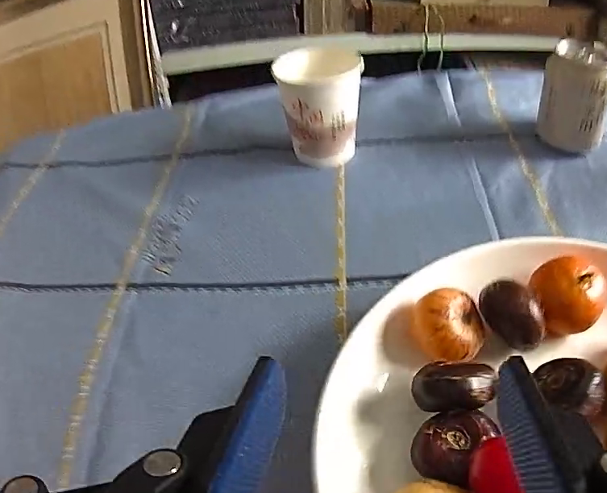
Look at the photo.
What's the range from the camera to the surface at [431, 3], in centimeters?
~109.0 centimeters.
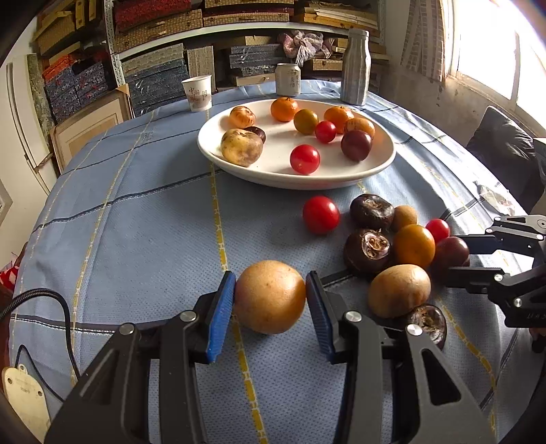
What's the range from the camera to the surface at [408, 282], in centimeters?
~10.0 centimeters.
